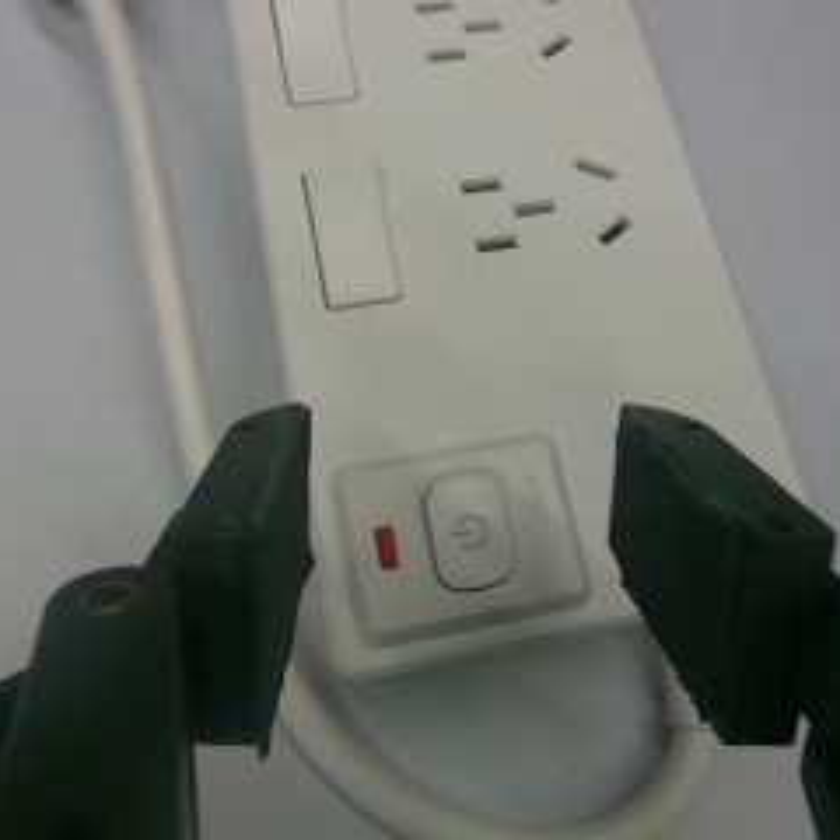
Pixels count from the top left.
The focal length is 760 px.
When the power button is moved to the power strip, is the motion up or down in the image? up
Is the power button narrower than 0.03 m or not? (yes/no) yes
